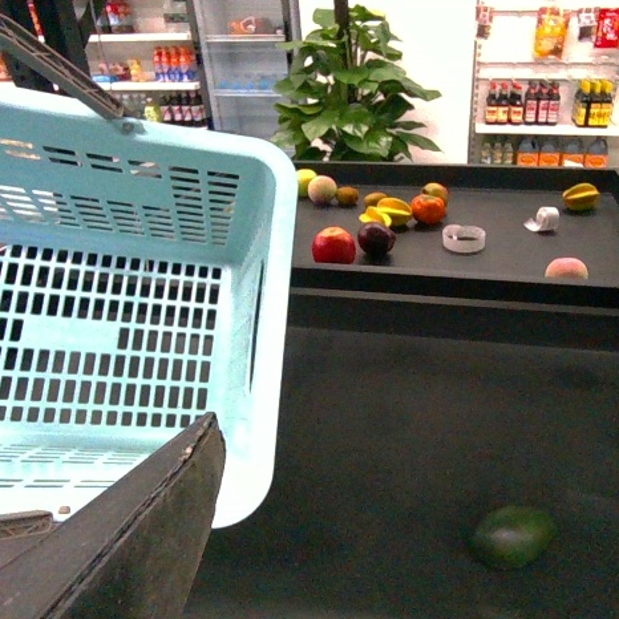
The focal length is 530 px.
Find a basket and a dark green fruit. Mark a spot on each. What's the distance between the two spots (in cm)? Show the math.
Basket: at (105, 314), depth ≈ 52.8 cm
Dark green fruit: at (514, 535), depth ≈ 53.3 cm
Difference in the image plane ≈ 46.9 cm
Depth difference = 53.3 - 52.8 = 0.5 cm
Total distance = √(difference in the image plane² + depth difference²) = √(46.9² + 0.5²) = 46.9 cm
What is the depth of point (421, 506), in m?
0.609
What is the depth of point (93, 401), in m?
0.506
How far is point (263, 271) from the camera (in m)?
0.420
